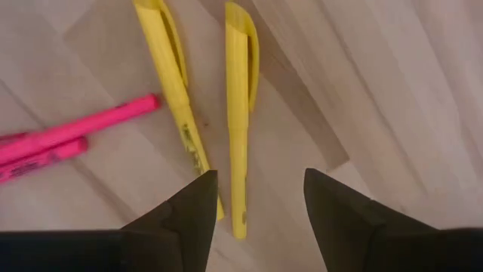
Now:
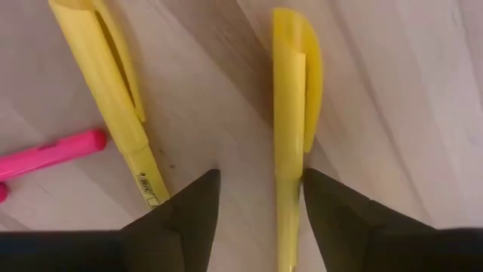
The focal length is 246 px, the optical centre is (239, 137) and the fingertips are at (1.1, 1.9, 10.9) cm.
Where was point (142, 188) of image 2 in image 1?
[184, 136]
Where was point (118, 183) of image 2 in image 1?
[166, 138]
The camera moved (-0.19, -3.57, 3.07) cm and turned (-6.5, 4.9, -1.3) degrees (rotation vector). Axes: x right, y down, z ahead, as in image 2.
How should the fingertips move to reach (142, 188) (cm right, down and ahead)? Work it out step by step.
Same point in image 1: (184, 136)
Lens distortion: small
Without the rotation = (184, 136) rotated by (6.5, -4.9, 1.3) degrees = (161, 106)
Shift in y = 106 − 188 = -82 px
Pixels from centre = 106 − 137 = -31 px
Depth = (focal length × move down − pixels from centre × move ahead) / shift = (246 × (-3.57) − (-31) × 3.07) / (-82) = (-878.22 − (-95.17)) / (-82) = -783.05 / (-82) = 9.5 cm
Right of the camera = (x − centre x) × depth / focal length = (142 − 239) × 9.5 / 246 = -3.7 cm
Down from the camera = (y − centre y) × depth / focal length = (188 − 137) × 9.5 / 246 = 2.0 cm
From the fingertips = (right, down, depth) − fingertips = (-3.7, 2.0, 9.5) − (1.1, 1.9, 10.9) = (-4.8, 0.1, -1.4) cm
Between the fingers? maybe
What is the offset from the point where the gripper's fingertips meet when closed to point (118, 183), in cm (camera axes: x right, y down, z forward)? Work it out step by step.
Same point in image 1: (166, 138)
Lens distortion: small
Without the rotation = (166, 138) rotated by (6.5, -4.9, 1.3) degrees = (142, 108)
Shift in y = 108 − 183 = -75 px
Pixels from centre = 108 − 137 = -29 px
Depth = (focal length × move down − pixels from centre × move ahead) / shift = (246 × (-3.57) − (-29) × 3.07) / (-75) = (-878.22 − (-89.03)) / (-75) = -789.19 / (-75) = 10.5 cm
Right of the camera = (x − centre x) × depth / focal length = (118 − 239) × 10.5 / 246 = -5.2 cm
Down from the camera = (y − centre y) × depth / focal length = (183 − 137) × 10.5 / 246 = 2.0 cm
From the fingertips = (right, down, depth) − fingertips = (-5.2, 2.0, 10.5) − (1.1, 1.9, 10.9) = (-6.3, 0.1, -0.4) cm
Between the fingers? no
